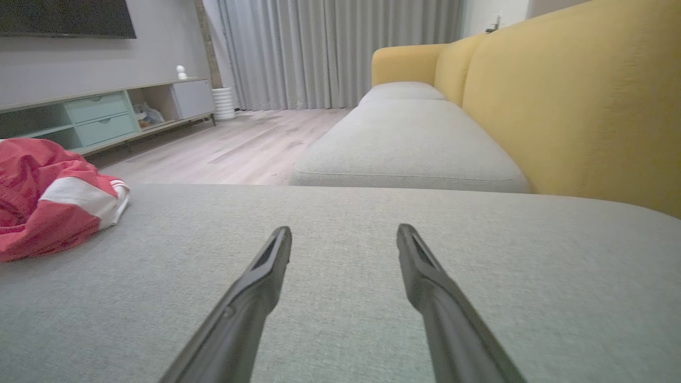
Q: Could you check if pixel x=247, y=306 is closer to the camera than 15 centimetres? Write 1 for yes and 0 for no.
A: 1
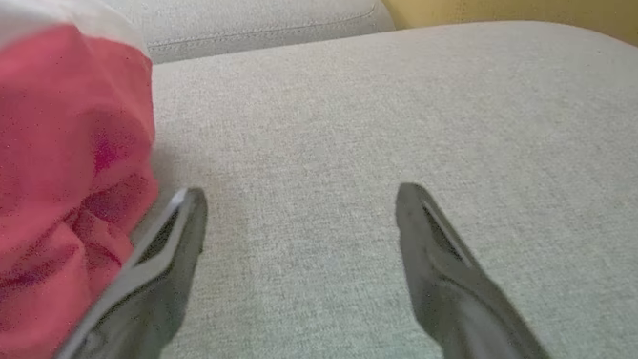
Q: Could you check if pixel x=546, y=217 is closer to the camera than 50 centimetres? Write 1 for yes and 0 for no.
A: 1
